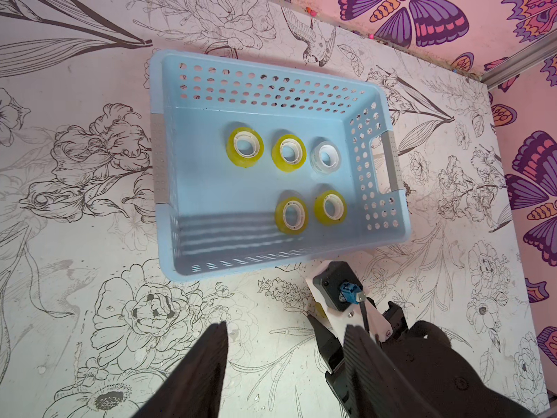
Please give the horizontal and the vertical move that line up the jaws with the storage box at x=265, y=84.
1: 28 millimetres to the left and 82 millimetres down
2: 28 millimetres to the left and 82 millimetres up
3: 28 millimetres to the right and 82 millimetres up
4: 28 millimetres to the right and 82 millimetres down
2
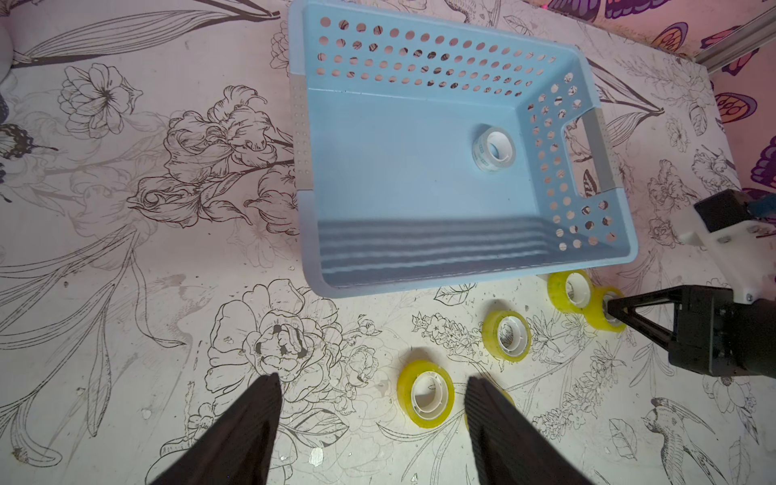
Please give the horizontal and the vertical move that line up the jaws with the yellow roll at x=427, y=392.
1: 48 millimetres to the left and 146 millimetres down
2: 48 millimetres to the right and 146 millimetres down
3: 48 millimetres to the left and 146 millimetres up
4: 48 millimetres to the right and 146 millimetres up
2
